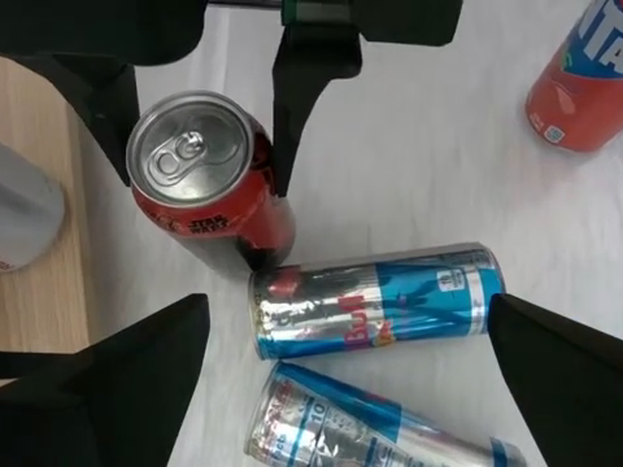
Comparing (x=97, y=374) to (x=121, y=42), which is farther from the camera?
(x=121, y=42)

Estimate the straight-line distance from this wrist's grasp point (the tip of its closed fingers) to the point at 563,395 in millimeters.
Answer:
51

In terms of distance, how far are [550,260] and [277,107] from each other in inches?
8.48

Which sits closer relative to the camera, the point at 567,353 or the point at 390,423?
the point at 567,353

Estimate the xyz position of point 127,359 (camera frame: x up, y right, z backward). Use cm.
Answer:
(-2.1, -3.0, -6.9)

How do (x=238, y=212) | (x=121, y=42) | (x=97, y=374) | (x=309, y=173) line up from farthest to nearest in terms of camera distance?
(x=309, y=173), (x=238, y=212), (x=121, y=42), (x=97, y=374)

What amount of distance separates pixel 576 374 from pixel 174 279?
24.9 cm

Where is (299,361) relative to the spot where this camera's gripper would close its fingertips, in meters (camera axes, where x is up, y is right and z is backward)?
(-0.059, -0.016, -0.149)

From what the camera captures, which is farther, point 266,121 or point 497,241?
point 266,121

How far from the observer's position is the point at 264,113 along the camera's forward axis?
317mm

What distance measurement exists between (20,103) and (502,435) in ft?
1.22

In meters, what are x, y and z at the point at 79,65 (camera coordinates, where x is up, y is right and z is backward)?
(0.060, -0.083, -0.149)

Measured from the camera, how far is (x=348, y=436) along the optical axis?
0.653 ft

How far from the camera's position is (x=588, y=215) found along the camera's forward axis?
0.921 feet

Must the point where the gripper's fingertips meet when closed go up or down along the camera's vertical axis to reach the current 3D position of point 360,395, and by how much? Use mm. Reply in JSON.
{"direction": "down", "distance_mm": 63}

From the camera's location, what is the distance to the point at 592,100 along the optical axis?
9.54 inches

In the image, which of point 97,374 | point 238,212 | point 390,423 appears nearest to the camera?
point 97,374

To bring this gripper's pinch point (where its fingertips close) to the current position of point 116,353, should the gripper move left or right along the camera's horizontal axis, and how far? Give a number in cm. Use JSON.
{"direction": "left", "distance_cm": 4.2}

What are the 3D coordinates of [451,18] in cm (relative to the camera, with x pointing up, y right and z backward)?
(6.0, 3.9, -11.7)

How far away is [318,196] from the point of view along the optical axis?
294mm

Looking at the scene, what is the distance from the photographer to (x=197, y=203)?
0.17 meters

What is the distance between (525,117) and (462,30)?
0.09m

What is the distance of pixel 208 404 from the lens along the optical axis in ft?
0.84

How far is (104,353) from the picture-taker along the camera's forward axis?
0.07 meters

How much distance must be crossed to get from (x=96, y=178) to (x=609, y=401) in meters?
0.32

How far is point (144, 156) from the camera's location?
0.17m

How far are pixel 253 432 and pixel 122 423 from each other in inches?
6.11
